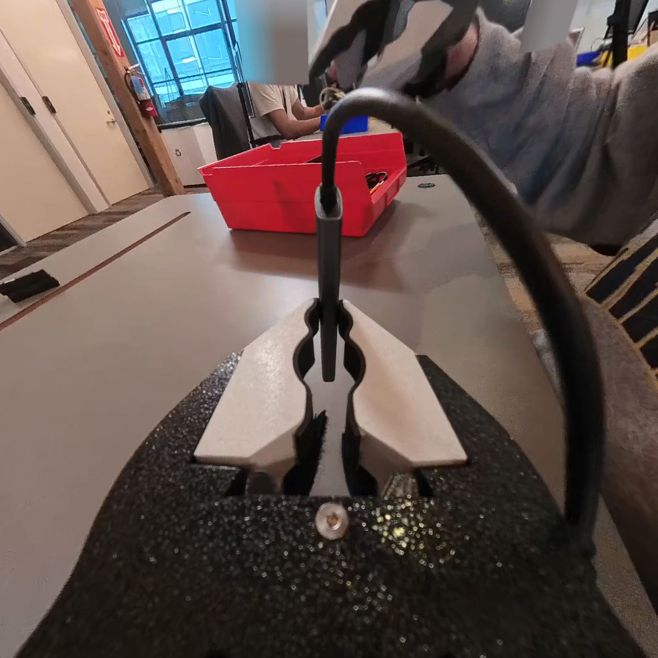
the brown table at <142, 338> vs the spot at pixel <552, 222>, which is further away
The spot at pixel <552, 222> is more distant.
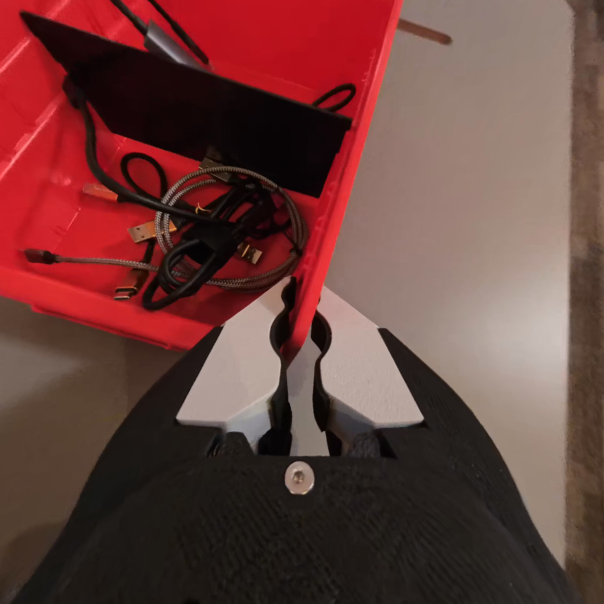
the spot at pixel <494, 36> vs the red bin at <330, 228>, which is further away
The spot at pixel <494, 36> is more distant.
